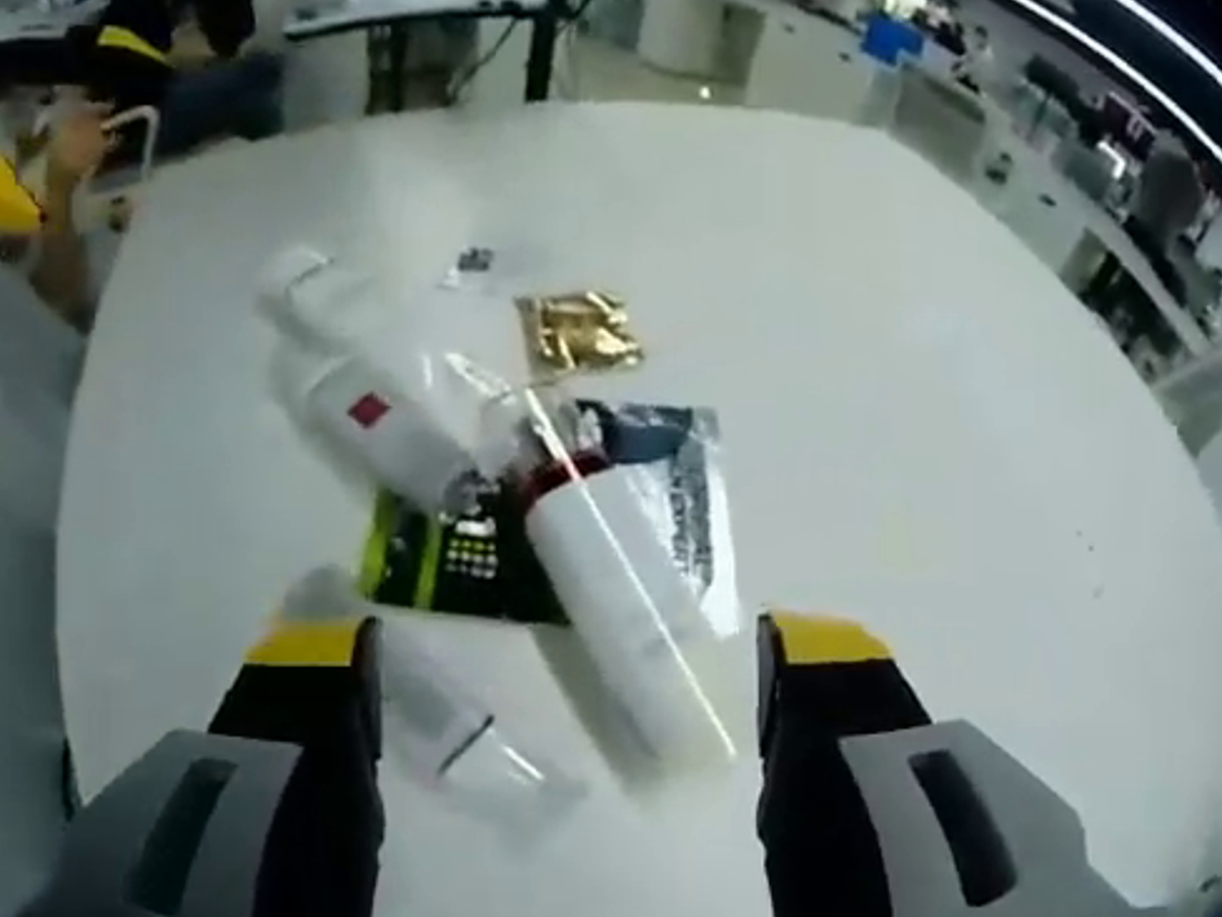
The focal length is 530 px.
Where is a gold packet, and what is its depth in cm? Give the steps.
Position in the image: (572, 329)
Opposite edges: (526, 338), (628, 326)
Size in pixels = sqrt((628 - 526)^2 + (338 - 326)^2) = 103 px
Physical size: about 6.2 cm
Distance from the camera = focal length * physical size / size in pixels = 530 * 6.2 / 103 = 31.9 cm
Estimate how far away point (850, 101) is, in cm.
198.0
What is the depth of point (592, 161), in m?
0.466
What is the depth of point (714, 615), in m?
0.207
